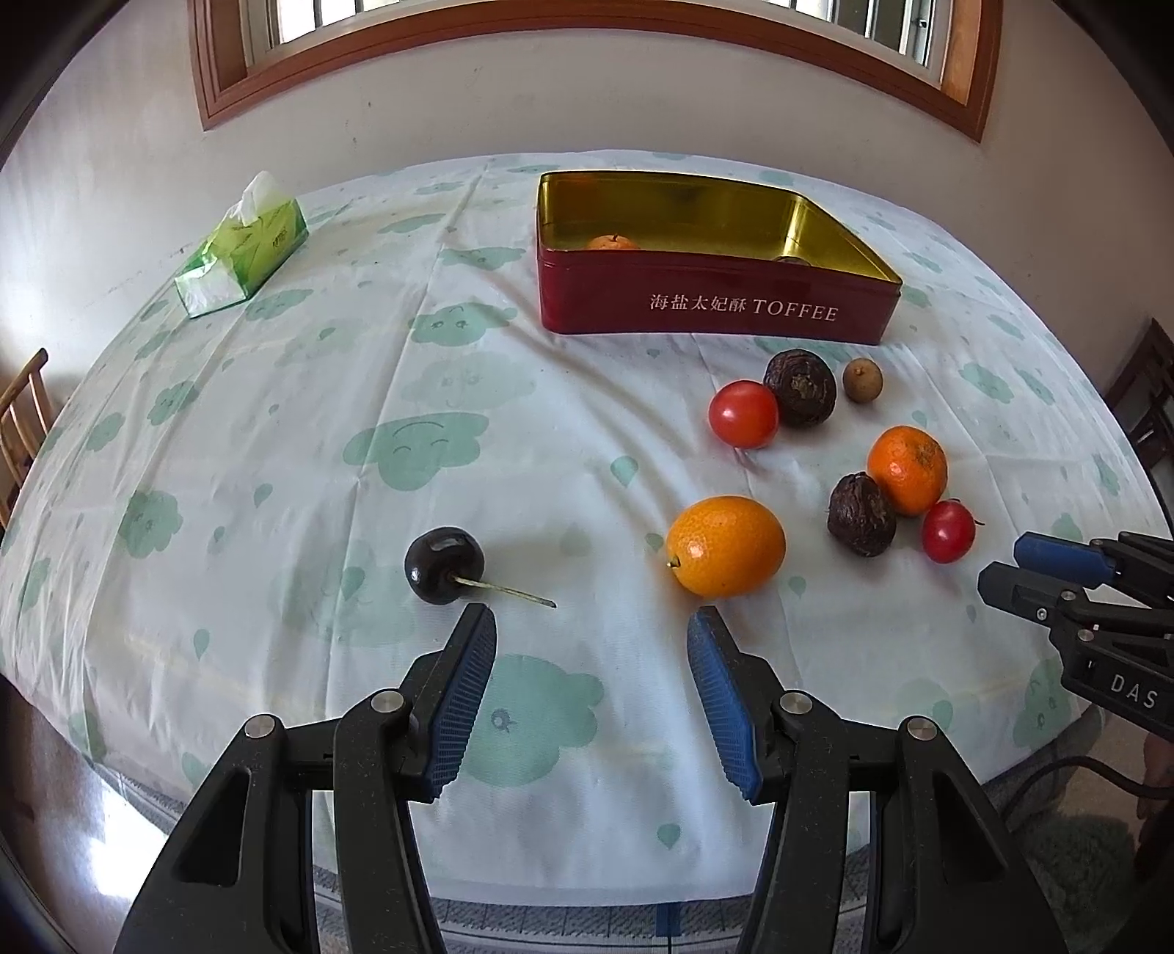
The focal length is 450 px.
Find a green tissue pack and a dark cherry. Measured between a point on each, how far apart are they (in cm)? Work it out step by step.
Green tissue pack: pixel (258, 233), depth ≈ 28.9 cm
Dark cherry: pixel (442, 555), depth ≈ 14.3 cm
Difference across the image ≈ 38.2 cm
Depth difference = 28.9 − 14.3 = 14.6 cm
Distance = √(difference across the image² + depth difference²) = √(38.2² + 14.6²) = 40.9 cm
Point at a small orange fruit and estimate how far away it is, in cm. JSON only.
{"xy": [613, 240], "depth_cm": 24.8}
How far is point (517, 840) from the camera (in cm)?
10.9
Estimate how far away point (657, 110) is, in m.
0.536
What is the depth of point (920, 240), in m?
0.442
